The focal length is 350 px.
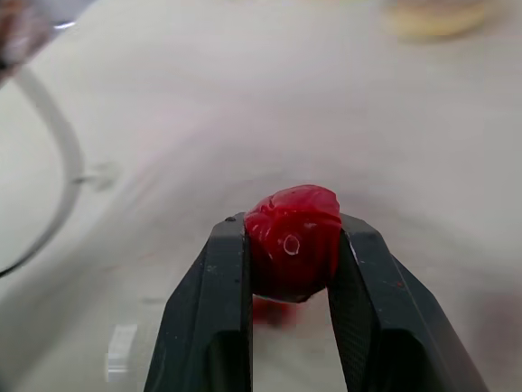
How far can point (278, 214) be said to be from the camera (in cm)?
7.9

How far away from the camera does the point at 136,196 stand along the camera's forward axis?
0.35 metres

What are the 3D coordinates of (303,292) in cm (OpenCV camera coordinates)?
(0.9, 2.1, 8.0)

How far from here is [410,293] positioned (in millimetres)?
64

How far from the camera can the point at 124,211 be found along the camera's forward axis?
34.8cm

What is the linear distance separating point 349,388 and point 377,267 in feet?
0.09

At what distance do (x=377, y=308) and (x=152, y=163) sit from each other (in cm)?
34.3

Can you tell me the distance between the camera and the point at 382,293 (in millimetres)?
63

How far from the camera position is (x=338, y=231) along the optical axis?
0.260 feet

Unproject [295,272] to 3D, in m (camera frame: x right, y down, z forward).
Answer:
(0.007, 0.017, 0.078)

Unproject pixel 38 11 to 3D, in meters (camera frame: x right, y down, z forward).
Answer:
(-0.554, -0.457, 0.866)

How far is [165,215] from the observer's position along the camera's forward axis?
0.33m

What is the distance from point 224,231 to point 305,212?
0.73 inches

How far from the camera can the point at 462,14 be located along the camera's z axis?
312mm

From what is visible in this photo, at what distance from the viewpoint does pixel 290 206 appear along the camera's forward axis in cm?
8.1
